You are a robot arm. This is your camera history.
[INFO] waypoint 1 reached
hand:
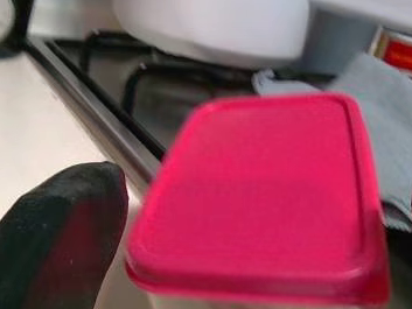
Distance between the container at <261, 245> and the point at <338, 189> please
Somewhere around 2.9 cm.

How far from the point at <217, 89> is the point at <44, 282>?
33.8 cm or so.

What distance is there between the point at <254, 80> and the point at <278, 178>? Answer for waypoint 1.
Looks like 19.2 cm.

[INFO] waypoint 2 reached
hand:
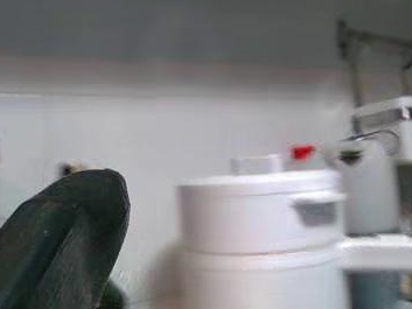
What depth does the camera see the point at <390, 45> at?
Its depth is about 99.7 cm.

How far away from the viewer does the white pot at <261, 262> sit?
Maybe 47.0 cm.

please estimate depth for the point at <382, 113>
I'd estimate 85.6 cm.

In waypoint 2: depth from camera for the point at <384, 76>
Close to 98.5 cm.

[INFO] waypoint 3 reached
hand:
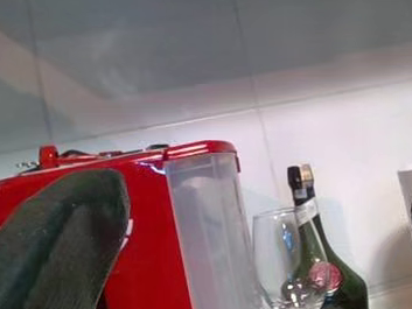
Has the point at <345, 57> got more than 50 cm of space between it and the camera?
Yes.

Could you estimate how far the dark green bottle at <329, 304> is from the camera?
The depth is 53.7 cm.

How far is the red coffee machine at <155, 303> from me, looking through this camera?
About 41.2 cm.

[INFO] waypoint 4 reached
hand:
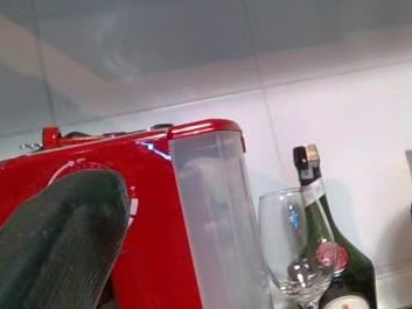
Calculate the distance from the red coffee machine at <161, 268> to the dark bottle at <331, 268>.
21.1 cm or so.

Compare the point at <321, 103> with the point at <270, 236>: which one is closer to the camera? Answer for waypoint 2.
Should be the point at <270, 236>.

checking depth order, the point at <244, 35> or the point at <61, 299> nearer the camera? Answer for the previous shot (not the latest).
The point at <61, 299> is in front.

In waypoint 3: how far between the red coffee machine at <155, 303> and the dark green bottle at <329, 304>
Approximately 22.7 cm.

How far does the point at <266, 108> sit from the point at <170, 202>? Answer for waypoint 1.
I get 6.1 cm.

